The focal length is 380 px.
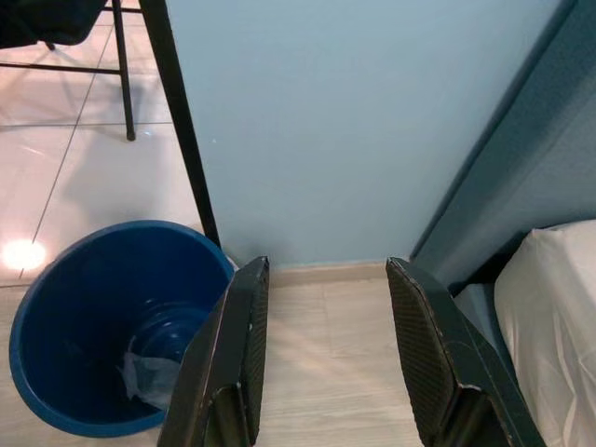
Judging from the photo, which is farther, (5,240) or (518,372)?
(5,240)

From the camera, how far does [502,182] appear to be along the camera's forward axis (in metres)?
0.509

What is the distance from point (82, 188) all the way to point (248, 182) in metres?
0.652

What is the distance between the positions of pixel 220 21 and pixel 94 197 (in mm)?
781

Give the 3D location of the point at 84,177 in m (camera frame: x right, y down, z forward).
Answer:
(-0.592, -0.119, 1.029)

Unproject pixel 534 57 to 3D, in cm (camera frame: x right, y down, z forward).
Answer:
(28.4, -19.7, 45.1)

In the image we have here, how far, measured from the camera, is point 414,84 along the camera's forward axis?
0.469 meters

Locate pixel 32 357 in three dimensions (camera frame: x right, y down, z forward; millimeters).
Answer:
(-356, 182, 499)

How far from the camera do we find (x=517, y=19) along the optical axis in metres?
0.410

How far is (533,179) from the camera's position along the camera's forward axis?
1.575 feet

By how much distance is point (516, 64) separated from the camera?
459 mm

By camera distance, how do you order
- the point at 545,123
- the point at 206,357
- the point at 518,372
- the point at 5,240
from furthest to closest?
1. the point at 5,240
2. the point at 518,372
3. the point at 545,123
4. the point at 206,357

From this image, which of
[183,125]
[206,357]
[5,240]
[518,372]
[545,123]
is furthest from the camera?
[5,240]

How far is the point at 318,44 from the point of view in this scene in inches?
16.27

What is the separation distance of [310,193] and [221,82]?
25.1cm

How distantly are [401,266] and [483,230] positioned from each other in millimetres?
553

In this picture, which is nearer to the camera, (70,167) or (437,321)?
(437,321)

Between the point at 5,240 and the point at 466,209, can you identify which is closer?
the point at 466,209

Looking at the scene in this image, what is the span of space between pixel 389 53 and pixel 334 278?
0.574 meters

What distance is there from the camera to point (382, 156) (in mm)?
575

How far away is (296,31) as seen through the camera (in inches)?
15.67

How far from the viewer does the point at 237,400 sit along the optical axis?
6.4cm

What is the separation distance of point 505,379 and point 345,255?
774 mm
